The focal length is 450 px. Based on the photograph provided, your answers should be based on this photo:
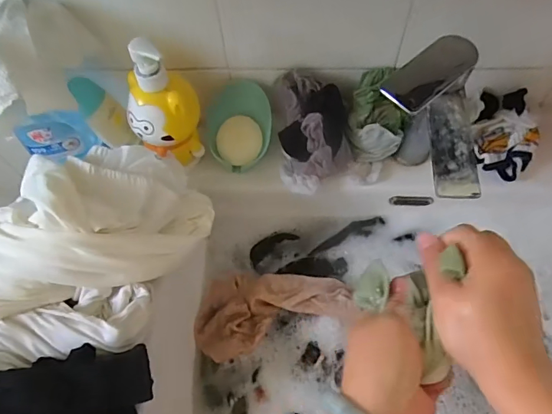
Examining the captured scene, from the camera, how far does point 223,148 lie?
0.563 m

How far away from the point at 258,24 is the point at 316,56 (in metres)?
0.080

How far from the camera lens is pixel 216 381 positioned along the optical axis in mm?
520

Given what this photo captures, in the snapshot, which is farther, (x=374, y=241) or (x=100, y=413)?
(x=374, y=241)

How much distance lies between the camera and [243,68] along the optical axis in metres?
0.547

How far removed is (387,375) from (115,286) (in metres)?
0.290

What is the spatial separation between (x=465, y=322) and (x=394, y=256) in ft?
0.887

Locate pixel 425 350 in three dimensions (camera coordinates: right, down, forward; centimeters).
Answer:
(10.6, 10.2, 31.7)

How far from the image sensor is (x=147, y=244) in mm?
465

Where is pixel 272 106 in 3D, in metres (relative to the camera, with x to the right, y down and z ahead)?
(-0.004, -0.124, 0.551)

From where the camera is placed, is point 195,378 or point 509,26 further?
point 195,378

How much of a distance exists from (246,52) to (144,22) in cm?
12.0

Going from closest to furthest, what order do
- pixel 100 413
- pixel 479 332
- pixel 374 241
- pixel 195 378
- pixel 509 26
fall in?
1. pixel 479 332
2. pixel 100 413
3. pixel 509 26
4. pixel 195 378
5. pixel 374 241

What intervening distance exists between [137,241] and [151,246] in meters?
0.016

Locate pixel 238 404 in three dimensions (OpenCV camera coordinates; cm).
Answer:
(-4.2, 22.3, 50.2)

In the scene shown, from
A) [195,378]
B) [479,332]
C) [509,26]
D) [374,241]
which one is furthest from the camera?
[374,241]

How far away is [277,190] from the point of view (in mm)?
613

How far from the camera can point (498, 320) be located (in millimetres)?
294

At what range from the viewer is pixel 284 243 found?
600 millimetres

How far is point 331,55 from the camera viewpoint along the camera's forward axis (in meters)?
0.530

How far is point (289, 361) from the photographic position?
1.720 ft

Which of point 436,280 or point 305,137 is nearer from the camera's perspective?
point 436,280
